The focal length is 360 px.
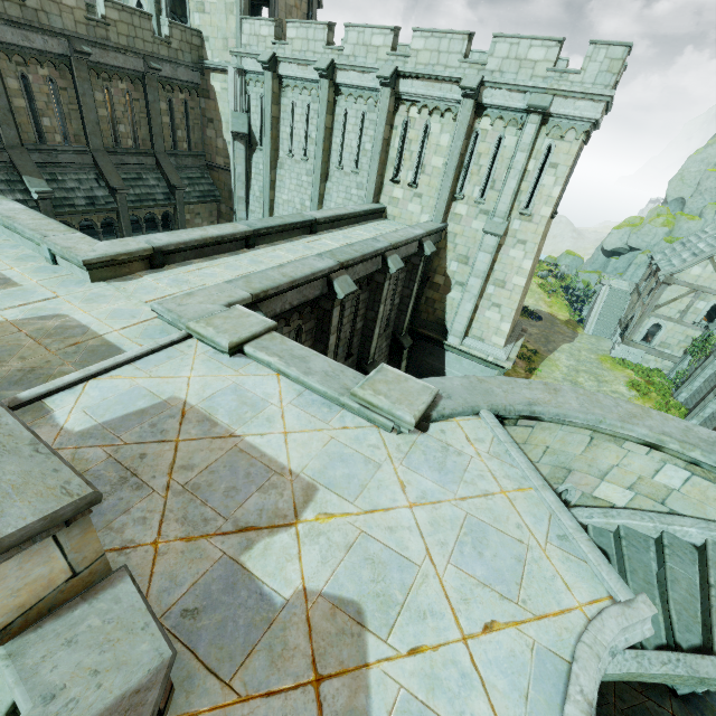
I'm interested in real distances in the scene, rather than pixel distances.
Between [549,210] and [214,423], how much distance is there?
15.3 metres

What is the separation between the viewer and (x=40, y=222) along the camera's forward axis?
858cm

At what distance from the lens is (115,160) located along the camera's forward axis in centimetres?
1806

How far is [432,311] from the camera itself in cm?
1836

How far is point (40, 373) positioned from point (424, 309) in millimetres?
15818

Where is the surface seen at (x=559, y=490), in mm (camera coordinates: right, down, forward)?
(3755, 2465, 6656)

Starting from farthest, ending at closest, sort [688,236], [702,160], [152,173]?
[702,160], [688,236], [152,173]

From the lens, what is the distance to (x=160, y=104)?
18.8m

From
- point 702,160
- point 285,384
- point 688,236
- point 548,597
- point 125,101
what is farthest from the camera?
point 702,160

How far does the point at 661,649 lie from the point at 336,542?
4600 mm

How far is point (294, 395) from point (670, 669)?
5.61m

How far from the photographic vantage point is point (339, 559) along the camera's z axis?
10.9 ft

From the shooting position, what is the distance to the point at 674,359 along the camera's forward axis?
2906 cm

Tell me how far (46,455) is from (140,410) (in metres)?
2.52

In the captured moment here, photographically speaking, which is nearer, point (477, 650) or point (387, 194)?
point (477, 650)

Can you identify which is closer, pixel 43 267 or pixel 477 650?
pixel 477 650

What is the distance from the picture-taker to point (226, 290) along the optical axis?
7.13 meters

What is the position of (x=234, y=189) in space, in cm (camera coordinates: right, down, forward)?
(-734, -999, 2125)

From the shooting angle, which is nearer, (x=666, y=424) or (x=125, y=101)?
(x=666, y=424)

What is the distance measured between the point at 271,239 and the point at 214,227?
1.99m

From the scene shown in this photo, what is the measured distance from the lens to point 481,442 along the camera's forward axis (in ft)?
16.2

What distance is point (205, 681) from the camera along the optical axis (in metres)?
2.49

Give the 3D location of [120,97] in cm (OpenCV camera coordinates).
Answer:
(-1143, -1251, 1722)
